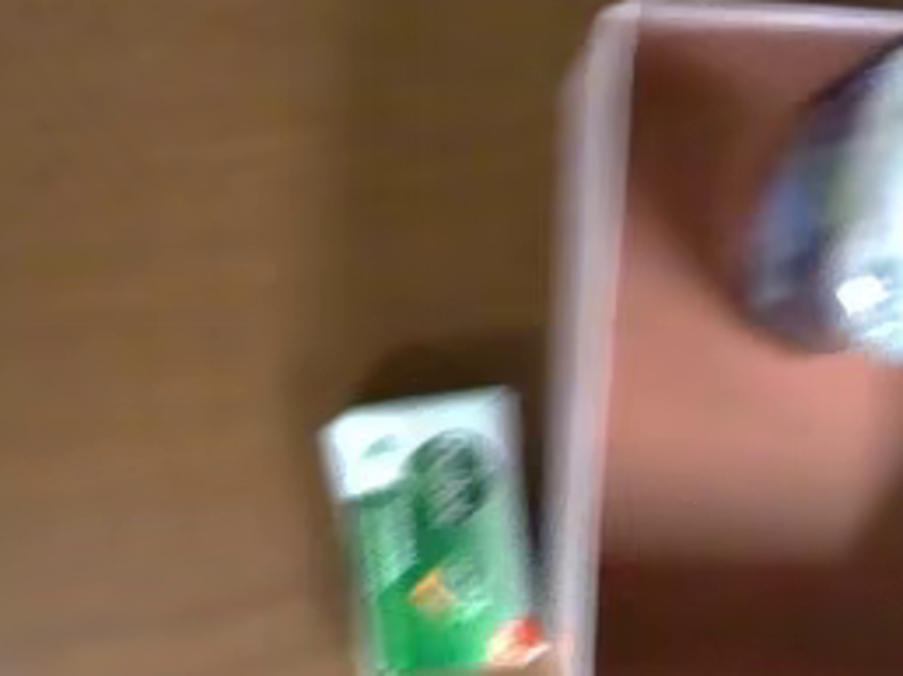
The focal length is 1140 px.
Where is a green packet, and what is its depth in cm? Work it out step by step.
Location: (421, 453)
Endpoints: (416, 402), (455, 672)
Size in the image = √((455 − 416)² + (672 − 402)²) = 273 px
Physical size ≈ 8.7 cm
Distance from the camera = focal length × physical size / size in the image = 1140 × 8.7 / 273 = 36.3 cm
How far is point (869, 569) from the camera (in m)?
0.391
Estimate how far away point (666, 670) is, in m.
0.356
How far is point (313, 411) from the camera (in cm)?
38.5
